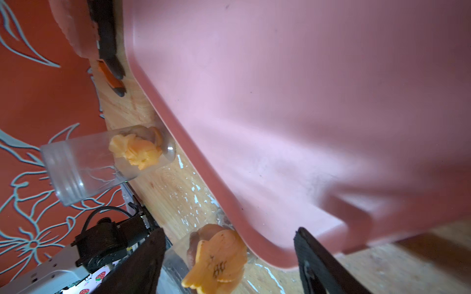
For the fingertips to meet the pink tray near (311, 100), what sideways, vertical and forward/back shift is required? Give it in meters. Right: 0.043 m / up: 0.067 m / forward: 0.028 m
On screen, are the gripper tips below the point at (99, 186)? Yes
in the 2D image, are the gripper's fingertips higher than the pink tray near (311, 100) No
